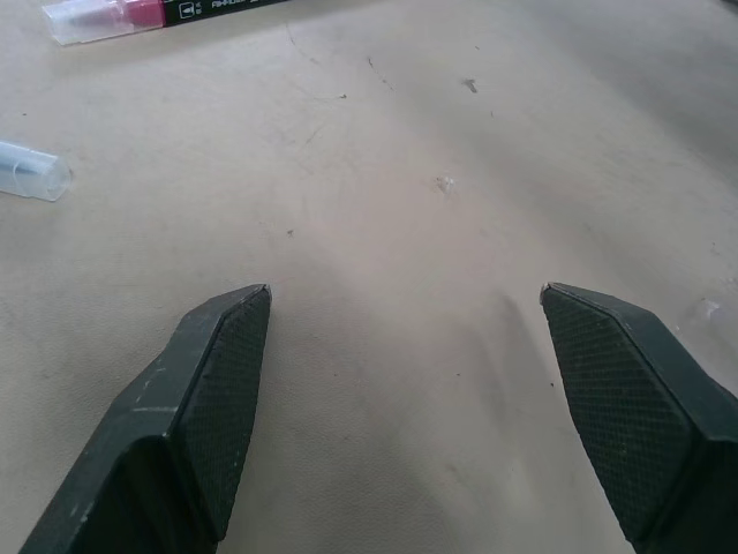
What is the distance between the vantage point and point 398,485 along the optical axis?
0.302 feet

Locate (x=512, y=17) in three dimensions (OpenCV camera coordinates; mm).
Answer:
(66, -120, 206)

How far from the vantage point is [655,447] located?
0.06 meters

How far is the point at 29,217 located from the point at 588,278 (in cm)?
14.6

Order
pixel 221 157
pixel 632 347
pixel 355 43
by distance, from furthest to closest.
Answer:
pixel 355 43, pixel 221 157, pixel 632 347

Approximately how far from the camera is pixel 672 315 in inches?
5.00

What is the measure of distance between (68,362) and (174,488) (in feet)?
0.17

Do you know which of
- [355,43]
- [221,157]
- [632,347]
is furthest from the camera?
[355,43]

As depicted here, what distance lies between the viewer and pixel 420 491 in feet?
0.30

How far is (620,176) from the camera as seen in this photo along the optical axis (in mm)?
157

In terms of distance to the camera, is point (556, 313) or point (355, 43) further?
point (355, 43)

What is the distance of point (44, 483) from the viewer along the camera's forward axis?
82 mm

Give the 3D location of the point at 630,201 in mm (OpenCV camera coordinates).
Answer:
(87, -26, 150)

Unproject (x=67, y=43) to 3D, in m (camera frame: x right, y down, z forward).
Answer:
(-0.097, -0.076, 0.144)

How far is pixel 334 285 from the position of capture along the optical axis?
0.11 m

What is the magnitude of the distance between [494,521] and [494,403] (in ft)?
0.08

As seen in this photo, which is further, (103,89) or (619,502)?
(103,89)

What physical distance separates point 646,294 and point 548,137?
0.215ft

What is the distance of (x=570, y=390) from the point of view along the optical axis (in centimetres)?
8.8

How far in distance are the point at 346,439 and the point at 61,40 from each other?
15.2 cm

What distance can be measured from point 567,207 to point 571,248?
0.02 metres

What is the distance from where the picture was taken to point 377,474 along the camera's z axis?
0.09m

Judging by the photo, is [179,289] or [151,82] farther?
[151,82]
